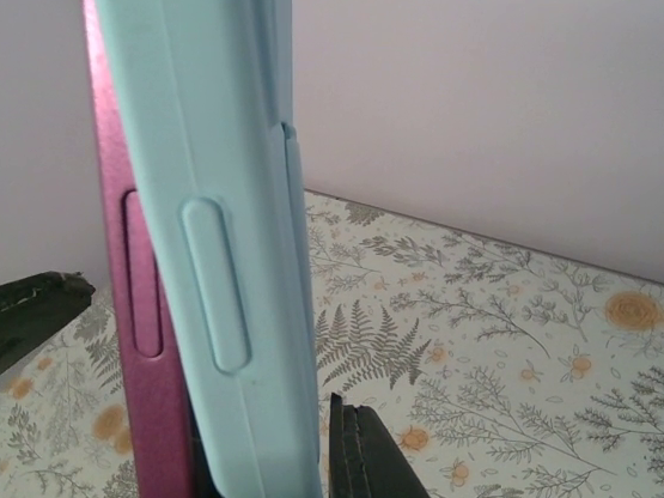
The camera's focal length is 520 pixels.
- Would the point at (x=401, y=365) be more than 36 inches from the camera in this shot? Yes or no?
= No
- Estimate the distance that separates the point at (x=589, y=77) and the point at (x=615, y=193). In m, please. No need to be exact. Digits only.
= 0.10
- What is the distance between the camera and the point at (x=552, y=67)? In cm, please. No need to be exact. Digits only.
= 36
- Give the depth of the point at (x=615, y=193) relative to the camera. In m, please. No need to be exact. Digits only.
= 0.41
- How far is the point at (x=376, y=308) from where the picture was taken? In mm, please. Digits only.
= 532
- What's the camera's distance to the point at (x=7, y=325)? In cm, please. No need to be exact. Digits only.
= 10
